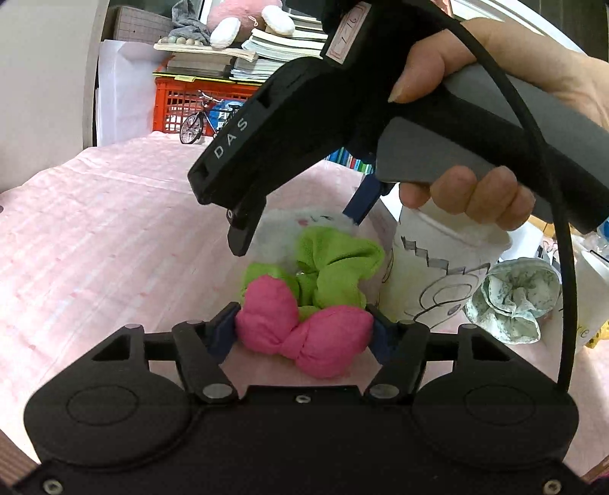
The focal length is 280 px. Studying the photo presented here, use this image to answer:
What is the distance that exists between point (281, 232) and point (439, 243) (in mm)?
98

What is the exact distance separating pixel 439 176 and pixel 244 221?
103 millimetres

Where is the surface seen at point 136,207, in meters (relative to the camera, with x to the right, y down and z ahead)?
(-0.167, -0.032, 0.250)

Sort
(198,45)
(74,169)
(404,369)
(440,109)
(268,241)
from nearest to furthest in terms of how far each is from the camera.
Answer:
1. (404,369)
2. (440,109)
3. (268,241)
4. (74,169)
5. (198,45)

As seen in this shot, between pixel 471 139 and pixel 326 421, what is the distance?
0.110 metres

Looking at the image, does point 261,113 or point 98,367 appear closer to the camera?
point 98,367

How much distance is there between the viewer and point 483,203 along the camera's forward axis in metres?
0.099

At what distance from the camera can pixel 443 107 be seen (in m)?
0.097

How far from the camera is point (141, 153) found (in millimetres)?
403

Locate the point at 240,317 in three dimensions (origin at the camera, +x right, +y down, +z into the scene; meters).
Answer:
(-0.028, 0.035, 0.123)

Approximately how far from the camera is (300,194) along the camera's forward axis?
0.362 m

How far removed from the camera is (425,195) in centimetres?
12.7

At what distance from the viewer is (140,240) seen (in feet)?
0.677

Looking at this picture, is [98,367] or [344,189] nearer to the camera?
[98,367]

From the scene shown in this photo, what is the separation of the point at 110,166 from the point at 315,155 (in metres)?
0.347

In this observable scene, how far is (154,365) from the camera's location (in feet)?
0.391

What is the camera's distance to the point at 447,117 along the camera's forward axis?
0.097 m

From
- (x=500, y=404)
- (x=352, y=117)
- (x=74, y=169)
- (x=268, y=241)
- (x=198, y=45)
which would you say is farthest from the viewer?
(x=198, y=45)

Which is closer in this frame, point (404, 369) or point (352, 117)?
point (404, 369)

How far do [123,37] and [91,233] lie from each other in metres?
0.417

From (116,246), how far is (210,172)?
13.9 centimetres

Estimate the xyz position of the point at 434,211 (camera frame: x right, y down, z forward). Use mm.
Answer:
(64, -14, 129)

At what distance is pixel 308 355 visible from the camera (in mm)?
116
